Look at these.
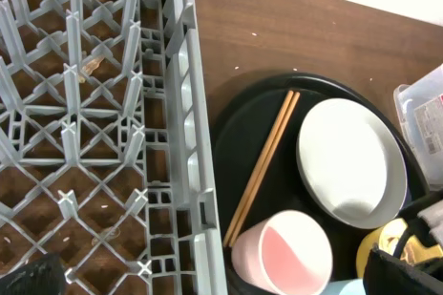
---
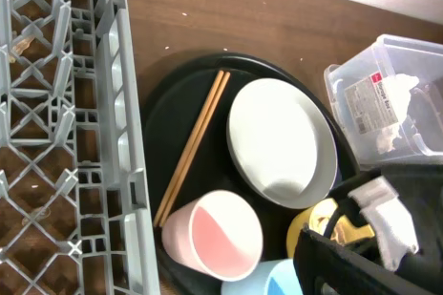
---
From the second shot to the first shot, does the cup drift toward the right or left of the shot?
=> right
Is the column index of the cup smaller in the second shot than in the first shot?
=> yes
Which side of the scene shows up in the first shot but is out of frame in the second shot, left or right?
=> left
